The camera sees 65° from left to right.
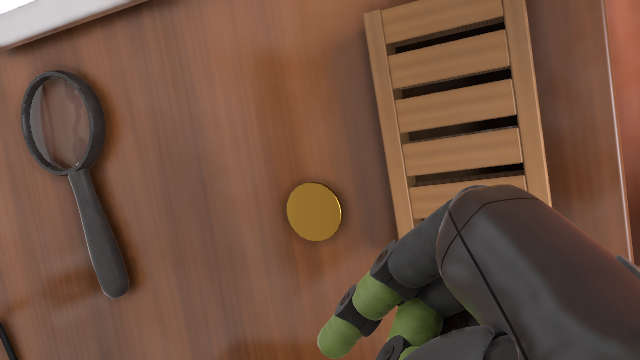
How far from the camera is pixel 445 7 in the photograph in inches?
9.91

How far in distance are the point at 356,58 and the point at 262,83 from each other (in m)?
0.07

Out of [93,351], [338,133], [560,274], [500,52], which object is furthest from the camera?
[93,351]

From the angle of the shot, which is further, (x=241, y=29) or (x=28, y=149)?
(x=28, y=149)

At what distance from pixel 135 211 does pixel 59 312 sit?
14.3 centimetres

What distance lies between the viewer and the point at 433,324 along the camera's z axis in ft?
0.55

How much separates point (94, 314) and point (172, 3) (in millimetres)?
271

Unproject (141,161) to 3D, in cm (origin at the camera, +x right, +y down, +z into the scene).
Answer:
(-13.7, -1.4, 38.5)

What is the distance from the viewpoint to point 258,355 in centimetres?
36.8

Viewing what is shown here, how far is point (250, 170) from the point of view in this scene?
345 mm

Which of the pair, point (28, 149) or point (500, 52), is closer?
point (500, 52)

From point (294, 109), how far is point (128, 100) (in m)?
0.14

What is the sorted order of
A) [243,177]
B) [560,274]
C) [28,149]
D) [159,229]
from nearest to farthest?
[560,274] < [243,177] < [159,229] < [28,149]

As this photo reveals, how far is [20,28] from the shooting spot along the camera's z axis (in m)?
0.39

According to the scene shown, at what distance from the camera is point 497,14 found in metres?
0.24

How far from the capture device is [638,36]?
87.3 cm

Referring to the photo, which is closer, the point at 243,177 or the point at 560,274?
the point at 560,274

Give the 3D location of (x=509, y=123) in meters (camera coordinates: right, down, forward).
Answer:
(0.101, -0.030, 0.267)

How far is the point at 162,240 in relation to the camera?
1.275 feet

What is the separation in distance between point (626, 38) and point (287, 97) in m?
0.81

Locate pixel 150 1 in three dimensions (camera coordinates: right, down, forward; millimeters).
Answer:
(-121, -128, 357)

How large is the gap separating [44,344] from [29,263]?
0.08 meters

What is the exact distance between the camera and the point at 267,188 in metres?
0.34
